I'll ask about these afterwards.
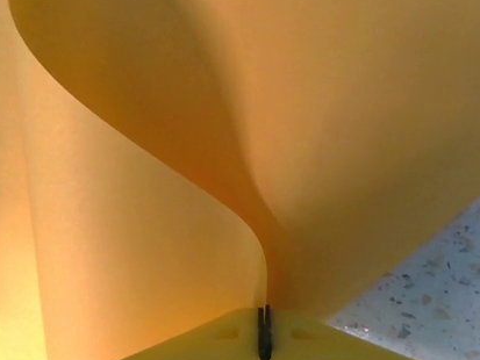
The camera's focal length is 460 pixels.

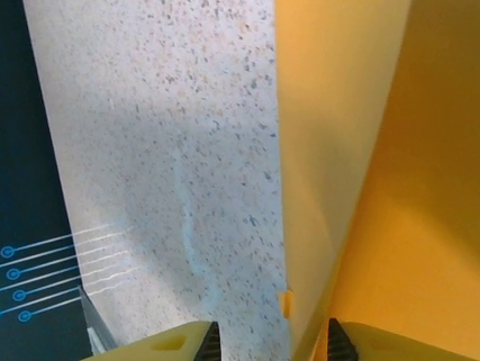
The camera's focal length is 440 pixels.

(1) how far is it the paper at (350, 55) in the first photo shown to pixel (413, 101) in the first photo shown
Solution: About 0.6in.
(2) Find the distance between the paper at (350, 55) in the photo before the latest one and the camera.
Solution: 3.2in, roughly.
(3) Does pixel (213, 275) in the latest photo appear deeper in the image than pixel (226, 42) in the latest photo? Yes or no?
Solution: Yes.
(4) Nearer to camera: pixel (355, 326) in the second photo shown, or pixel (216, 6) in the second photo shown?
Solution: I'd say pixel (355, 326) in the second photo shown.
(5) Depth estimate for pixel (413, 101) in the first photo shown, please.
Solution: Close to 3.2in.
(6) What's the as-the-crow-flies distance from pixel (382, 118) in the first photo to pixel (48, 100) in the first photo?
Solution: approx 2.8in
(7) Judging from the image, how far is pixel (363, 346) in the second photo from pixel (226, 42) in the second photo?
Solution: ~5.3in
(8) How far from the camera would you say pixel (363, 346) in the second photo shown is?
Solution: 2.9in from the camera.
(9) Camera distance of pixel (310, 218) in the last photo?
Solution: The camera is 6.0in from pixel (310, 218) in the last photo.
